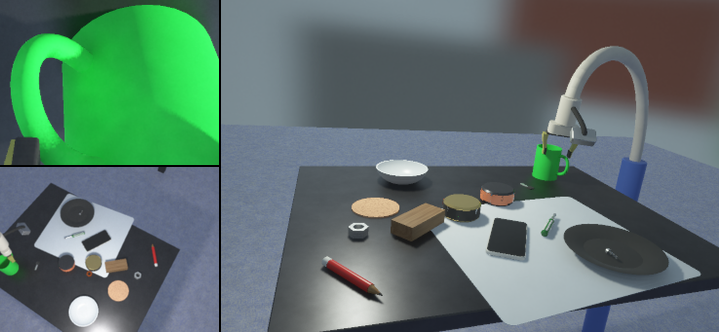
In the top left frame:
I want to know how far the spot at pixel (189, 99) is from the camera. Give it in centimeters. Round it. Looks like 17cm.
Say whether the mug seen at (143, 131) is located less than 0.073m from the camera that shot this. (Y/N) N
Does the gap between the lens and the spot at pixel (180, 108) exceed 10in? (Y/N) N
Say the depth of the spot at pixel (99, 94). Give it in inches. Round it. The spot at pixel (99, 94) sits about 7in away.
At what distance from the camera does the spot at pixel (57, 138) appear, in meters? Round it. Its depth is about 0.15m.
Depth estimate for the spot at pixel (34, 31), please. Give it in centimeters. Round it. It's 21cm away.
